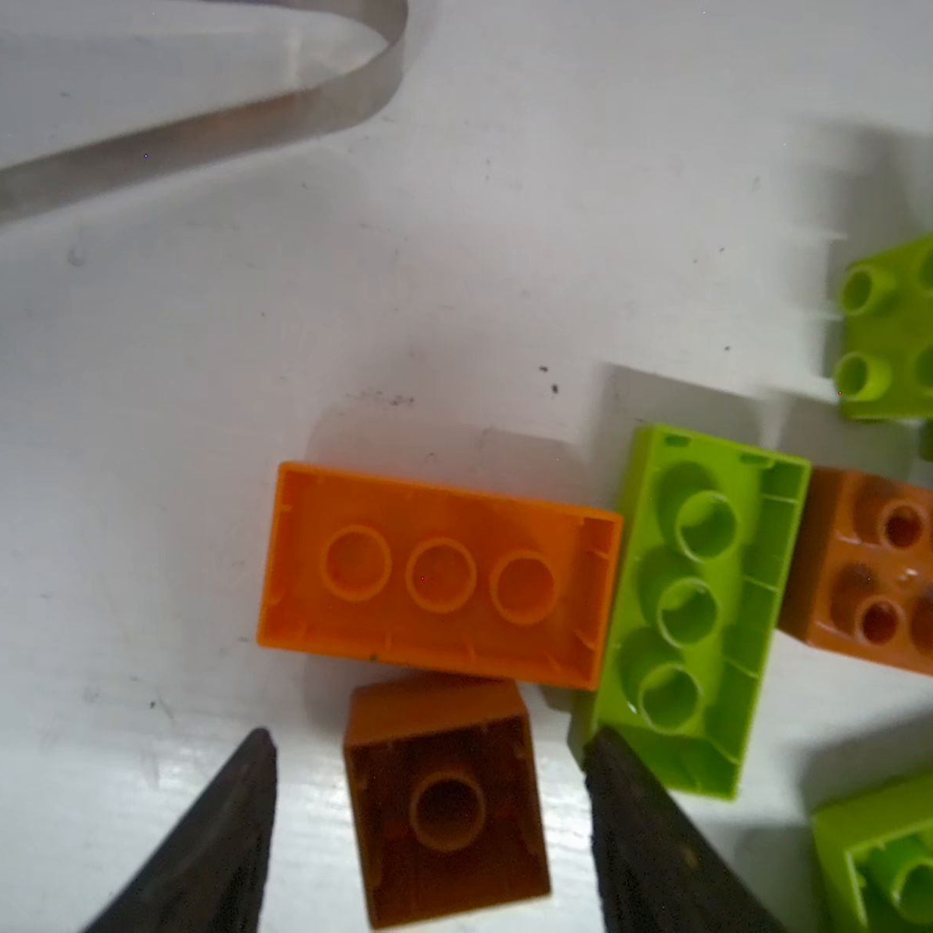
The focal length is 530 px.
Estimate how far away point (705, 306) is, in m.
0.112
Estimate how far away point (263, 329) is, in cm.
10.6
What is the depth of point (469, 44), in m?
0.106
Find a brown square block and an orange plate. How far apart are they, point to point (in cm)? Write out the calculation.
Brown square block: at (444, 799), depth ≈ 9.6 cm
Orange plate: at (436, 574), depth ≈ 10.0 cm
Gap in the image plane ≈ 3.8 cm
Depth gap = 10.0 - 9.6 = 0.4 cm
Straight-line distance = sqrt(gap in the image plane^2 + depth gap^2) = sqrt(3.8^2 + 0.4^2) = 3.8 cm
